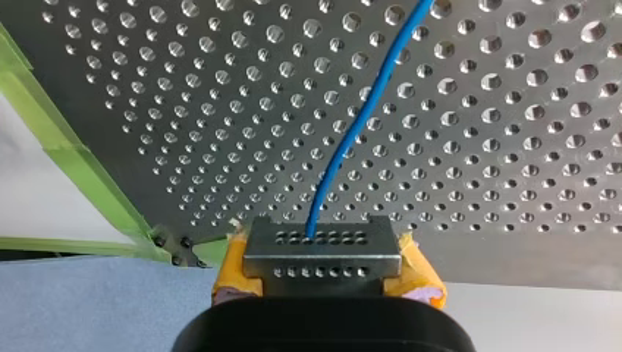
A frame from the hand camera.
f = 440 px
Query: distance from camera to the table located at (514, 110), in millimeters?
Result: 223 millimeters.
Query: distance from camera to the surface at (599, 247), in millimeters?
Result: 279 millimeters.
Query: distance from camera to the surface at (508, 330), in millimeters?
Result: 386 millimeters.
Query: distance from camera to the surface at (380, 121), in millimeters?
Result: 250 millimeters.
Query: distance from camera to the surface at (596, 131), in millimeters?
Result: 220 millimeters.
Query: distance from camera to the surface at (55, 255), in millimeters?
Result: 504 millimeters.
